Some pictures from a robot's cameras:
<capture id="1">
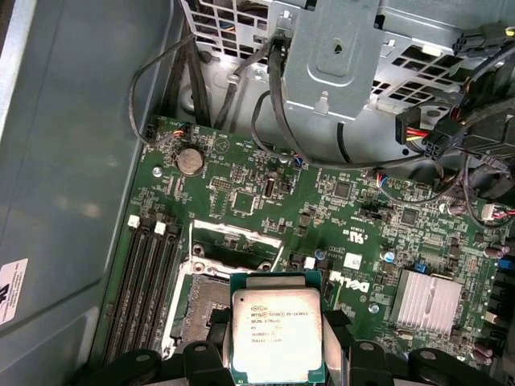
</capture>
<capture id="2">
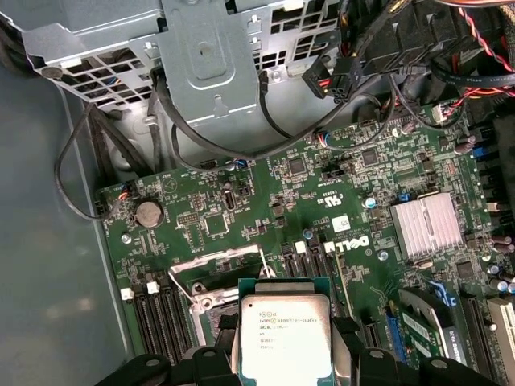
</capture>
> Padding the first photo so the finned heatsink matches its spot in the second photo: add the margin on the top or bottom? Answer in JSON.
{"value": "bottom"}
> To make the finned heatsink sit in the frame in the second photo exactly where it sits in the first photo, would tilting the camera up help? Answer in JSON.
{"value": "yes"}
